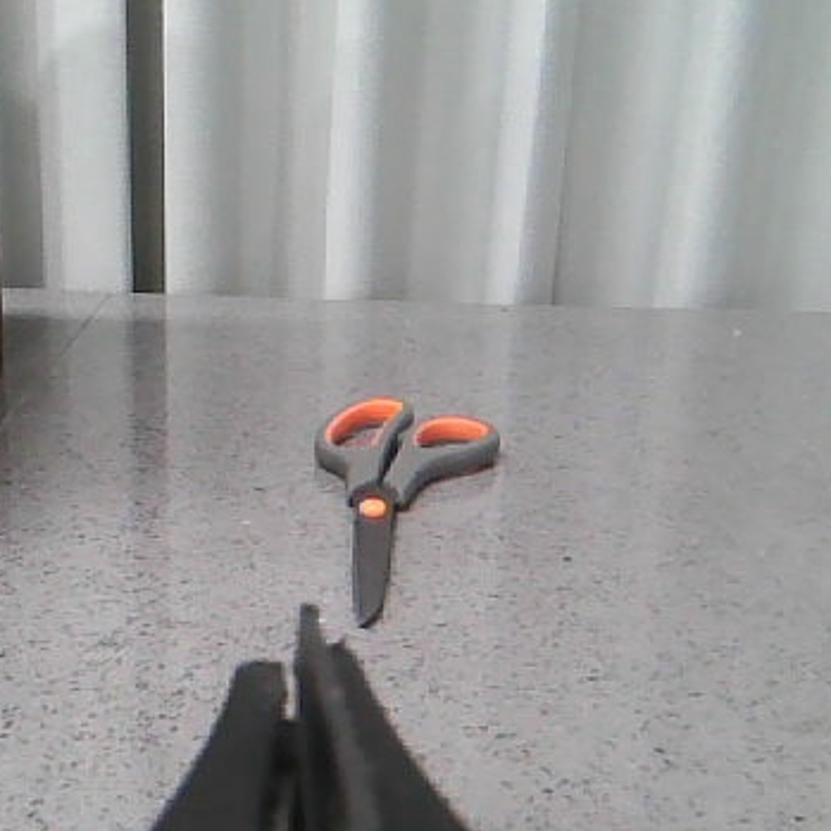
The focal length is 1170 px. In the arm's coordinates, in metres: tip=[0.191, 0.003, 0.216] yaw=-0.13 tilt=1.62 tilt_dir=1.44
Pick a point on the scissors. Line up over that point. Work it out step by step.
Scissors: pixel (386, 484)
Going straight down, the gripper lands: below the picture
Error right in the picture ≈ 0.034 m
Error up in the picture ≈ 0.333 m
Picture right, in the arm's axes = (cos(yaw), sin(yaw)) = (cos(-0.13), sin(-0.13)) = (0.992, -0.130)
Picture up, in the arm's axes = (-sin(yaw), cos(yaw)) = (0.130, 0.992)
Move = error right × picture right + error up × picture up = 0.034 × (0.992, -0.130) + 0.333 × (0.130, 0.992) = (0.077, 0.326) m
Target = tip + move = (0.191, 0.003) + (0.077, 0.326) = (0.268, 0.329) m
Length of the move = √(0.077² + 0.326²) = 0.335 m
Lined up already (within 0.02 m)? 0.335 ≥ 0.02, so no
